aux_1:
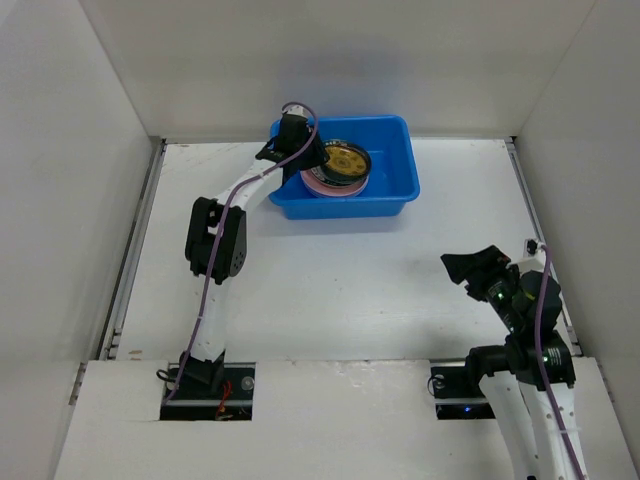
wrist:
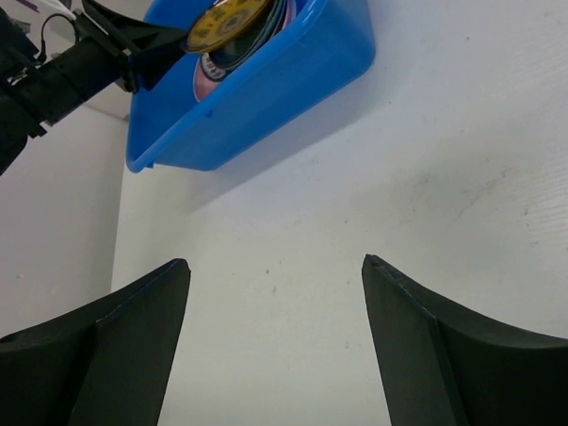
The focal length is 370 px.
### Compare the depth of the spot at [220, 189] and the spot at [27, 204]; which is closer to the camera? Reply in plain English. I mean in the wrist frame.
Of the spot at [220, 189] and the spot at [27, 204], the shallower in depth is the spot at [220, 189].

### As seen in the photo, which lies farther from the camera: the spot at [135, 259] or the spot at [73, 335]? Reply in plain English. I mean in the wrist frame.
Ranking the spot at [135, 259] and the spot at [73, 335] by depth, the farther comes out as the spot at [135, 259].

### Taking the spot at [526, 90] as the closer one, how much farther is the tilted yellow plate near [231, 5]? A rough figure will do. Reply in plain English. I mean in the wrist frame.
Compared with the spot at [526, 90], the tilted yellow plate near [231, 5] is farther from the lens by 224 millimeters.

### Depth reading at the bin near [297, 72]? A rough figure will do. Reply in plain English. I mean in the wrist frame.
From where the picture was taken, the bin near [297, 72] is about 384 millimeters away.

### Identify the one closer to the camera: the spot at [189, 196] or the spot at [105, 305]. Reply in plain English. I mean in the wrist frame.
Checking the spot at [189, 196] against the spot at [105, 305], the one with less depth is the spot at [105, 305].

